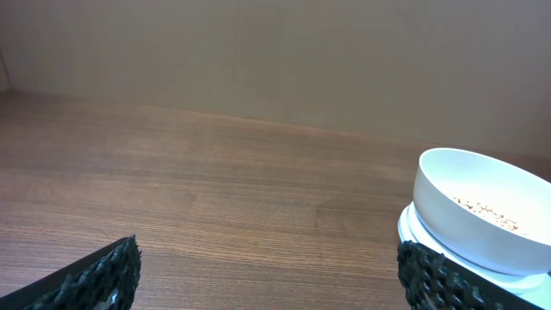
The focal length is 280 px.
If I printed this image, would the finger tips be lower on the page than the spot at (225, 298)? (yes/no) No.
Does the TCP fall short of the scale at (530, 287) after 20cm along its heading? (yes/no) No.
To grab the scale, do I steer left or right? right
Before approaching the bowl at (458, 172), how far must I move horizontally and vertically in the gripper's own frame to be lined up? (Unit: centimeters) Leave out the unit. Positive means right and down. (+24.5, +11.2)
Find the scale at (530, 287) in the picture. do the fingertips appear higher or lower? Higher.
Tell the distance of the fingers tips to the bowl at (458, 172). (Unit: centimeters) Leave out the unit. 37.1
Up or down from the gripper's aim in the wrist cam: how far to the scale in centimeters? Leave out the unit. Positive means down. +16.4
